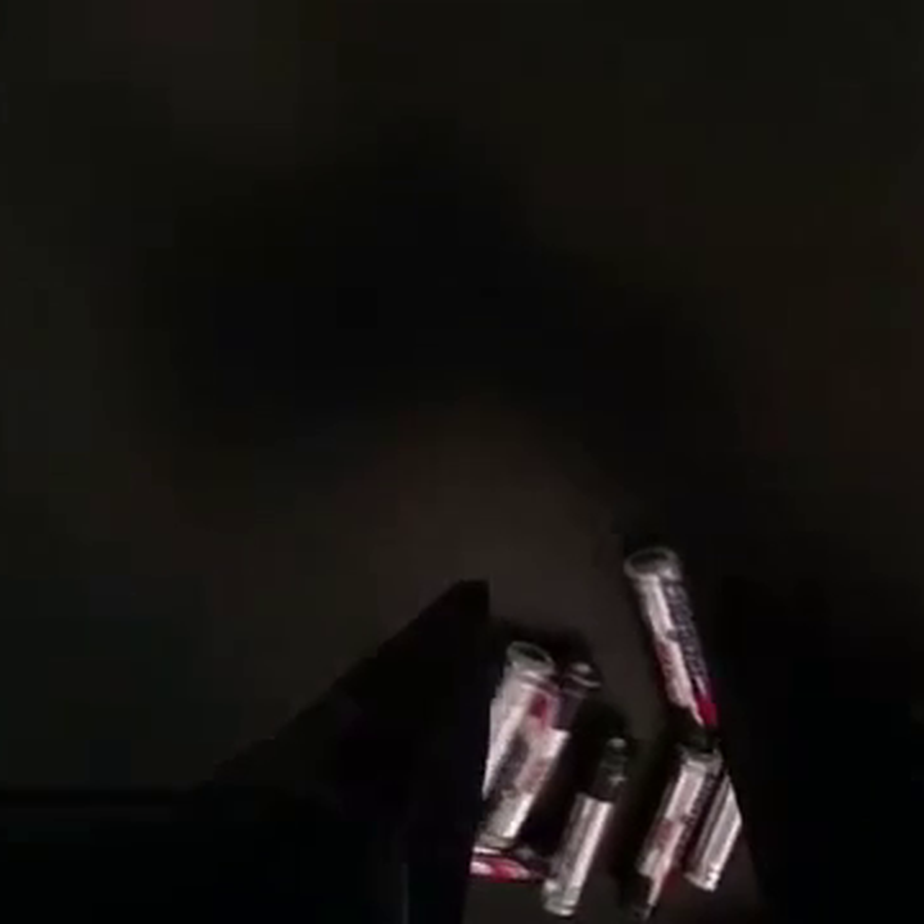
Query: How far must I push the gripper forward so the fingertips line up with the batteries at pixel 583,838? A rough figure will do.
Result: roughly 4cm
